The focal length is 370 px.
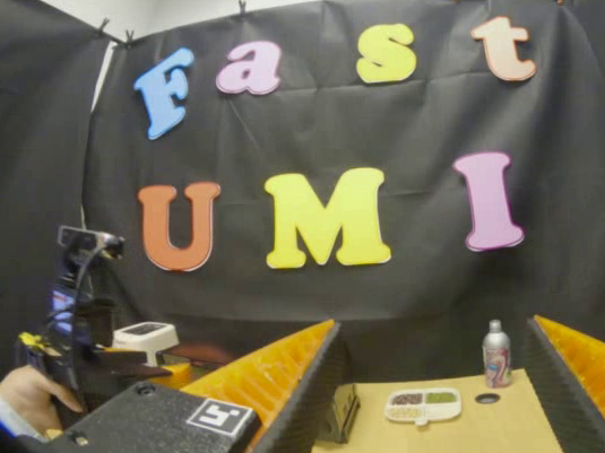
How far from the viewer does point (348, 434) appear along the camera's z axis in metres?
0.614

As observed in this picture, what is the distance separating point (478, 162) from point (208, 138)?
866 millimetres

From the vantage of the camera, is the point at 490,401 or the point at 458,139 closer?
the point at 490,401

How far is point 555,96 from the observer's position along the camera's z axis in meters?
0.861

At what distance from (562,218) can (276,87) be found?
102.4cm

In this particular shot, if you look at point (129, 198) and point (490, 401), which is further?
point (129, 198)

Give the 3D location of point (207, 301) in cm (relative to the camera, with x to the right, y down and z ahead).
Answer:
(-30.1, 25.5, 106.7)

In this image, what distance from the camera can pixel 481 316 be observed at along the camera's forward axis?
2.901 feet

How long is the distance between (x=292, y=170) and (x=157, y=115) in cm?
57.6

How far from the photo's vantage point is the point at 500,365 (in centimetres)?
67.6

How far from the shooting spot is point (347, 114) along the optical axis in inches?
42.30

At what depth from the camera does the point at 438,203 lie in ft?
3.127

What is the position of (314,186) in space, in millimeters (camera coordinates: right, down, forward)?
(35, -130, 1068)

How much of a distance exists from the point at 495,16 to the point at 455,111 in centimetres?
52.2

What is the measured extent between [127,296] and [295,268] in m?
0.590

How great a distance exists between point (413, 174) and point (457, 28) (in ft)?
2.126

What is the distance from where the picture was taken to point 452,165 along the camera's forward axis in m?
0.953

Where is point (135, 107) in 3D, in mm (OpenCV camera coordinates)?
(-676, -458, 1219)

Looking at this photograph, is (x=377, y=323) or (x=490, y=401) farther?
(x=377, y=323)

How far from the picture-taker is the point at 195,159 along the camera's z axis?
116.6 cm

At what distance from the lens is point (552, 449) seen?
38.0cm
